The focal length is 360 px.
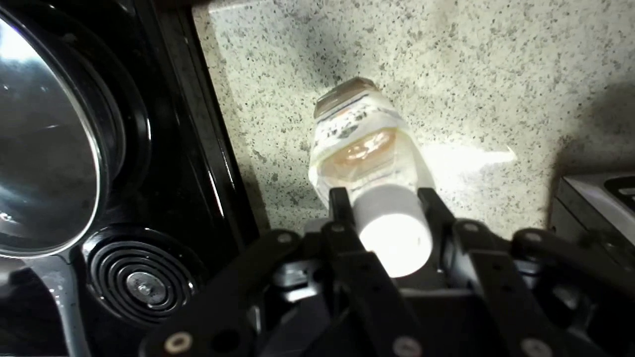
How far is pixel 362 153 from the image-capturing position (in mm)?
188

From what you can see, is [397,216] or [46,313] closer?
[397,216]

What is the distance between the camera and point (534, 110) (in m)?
0.379

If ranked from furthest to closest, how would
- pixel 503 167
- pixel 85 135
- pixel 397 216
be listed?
pixel 503 167
pixel 85 135
pixel 397 216

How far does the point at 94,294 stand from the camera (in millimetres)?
494

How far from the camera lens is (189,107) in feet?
1.226

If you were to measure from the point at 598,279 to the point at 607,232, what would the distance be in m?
0.270

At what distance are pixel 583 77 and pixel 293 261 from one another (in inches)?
15.06

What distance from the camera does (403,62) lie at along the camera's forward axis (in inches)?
14.66

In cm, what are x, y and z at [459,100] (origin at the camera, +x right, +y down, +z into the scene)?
(14.7, -8.3, 38.3)

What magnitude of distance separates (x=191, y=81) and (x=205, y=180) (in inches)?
4.24

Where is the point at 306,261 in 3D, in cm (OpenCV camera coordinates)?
(-0.4, 2.7, 11.8)

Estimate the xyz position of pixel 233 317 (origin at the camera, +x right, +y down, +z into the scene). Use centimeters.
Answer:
(-2.1, 3.3, 8.7)

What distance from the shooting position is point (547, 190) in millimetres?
418

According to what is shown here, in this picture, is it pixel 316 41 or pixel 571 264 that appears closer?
pixel 571 264

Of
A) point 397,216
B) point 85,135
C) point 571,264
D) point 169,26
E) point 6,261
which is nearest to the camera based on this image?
point 571,264

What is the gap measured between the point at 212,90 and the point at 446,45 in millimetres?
251

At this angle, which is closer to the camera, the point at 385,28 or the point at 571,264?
the point at 571,264

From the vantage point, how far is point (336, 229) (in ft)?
0.418

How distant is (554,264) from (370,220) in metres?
0.063

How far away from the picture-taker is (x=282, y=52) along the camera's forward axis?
1.251 feet

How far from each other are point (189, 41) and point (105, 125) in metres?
0.117

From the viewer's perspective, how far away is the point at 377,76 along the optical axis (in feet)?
1.251
